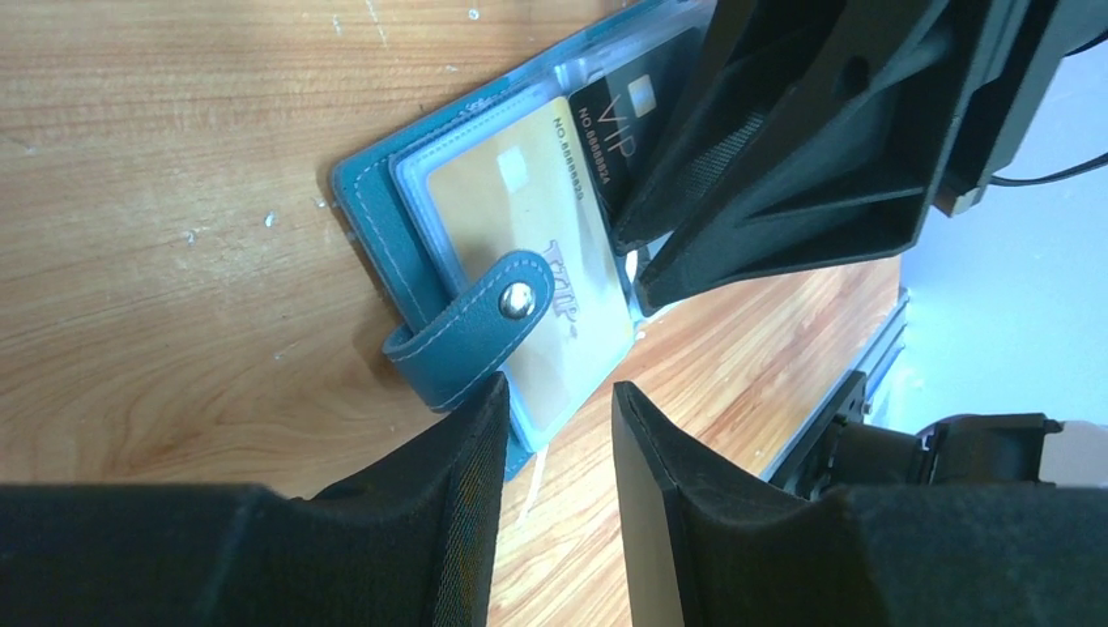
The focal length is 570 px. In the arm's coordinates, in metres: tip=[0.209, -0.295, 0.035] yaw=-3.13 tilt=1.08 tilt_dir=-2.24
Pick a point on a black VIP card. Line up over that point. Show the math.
Black VIP card: pixel (634, 118)
Where the gripper would land: (489, 373)
Error right in the image ≈ 0.043 m
Error up in the image ≈ 0.079 m
Image right, in the arm's axes = (cos(yaw), sin(yaw)) = (cos(-3.13), sin(-3.13)) = (-1.000, -0.012)
Image up, in the arm's axes = (-sin(yaw), cos(yaw)) = (0.012, -1.000)
Move = error right * image right + error up * image up = 0.043 * (-1.000, -0.012) + 0.079 * (0.012, -1.000) = (-0.042, -0.080) m
Goal = tip + move = (0.209, -0.295) + (-0.042, -0.080) = (0.167, -0.375) m
Distance to move = sqrt((-0.042)^2 + (-0.080)^2) = 0.090 m
Lined up already (within 0.02 m)? 0.090 >= 0.02, so no
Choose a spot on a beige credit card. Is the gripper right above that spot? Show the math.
Beige credit card: pixel (488, 196)
Where the gripper would land: (489, 373)
Error right in the image ≈ -0.013 m
Error up in the image ≈ 0.050 m
Image right, in the arm's axes = (cos(yaw), sin(yaw)) = (cos(-3.13), sin(-3.13)) = (-1.000, -0.012)
Image up, in the arm's axes = (-sin(yaw), cos(yaw)) = (0.012, -1.000)
Move = error right * image right + error up * image up = -0.013 * (-1.000, -0.012) + 0.050 * (0.012, -1.000) = (0.014, -0.050) m
Goal = tip + move = (0.209, -0.295) + (0.014, -0.050) = (0.223, -0.345) m
Distance to move = sqrt(0.014^2 + (-0.050)^2) = 0.052 m
Lined up (within 0.02 m)? 0.052 >= 0.02, so no
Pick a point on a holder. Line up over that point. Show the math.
Holder: pixel (380, 210)
Where the gripper would land: (489, 373)
Error right in the image ≈ -0.040 m
Error up in the image ≈ 0.044 m
Image right, in the arm's axes = (cos(yaw), sin(yaw)) = (cos(-3.13), sin(-3.13)) = (-1.000, -0.012)
Image up, in the arm's axes = (-sin(yaw), cos(yaw)) = (0.012, -1.000)
Move = error right * image right + error up * image up = -0.040 * (-1.000, -0.012) + 0.044 * (0.012, -1.000) = (0.041, -0.044) m
Goal = tip + move = (0.209, -0.295) + (0.041, -0.044) = (0.250, -0.339) m
Distance to move = sqrt(0.041^2 + (-0.044)^2) = 0.060 m
Lined up already (within 0.02 m)? 0.060 >= 0.02, so no
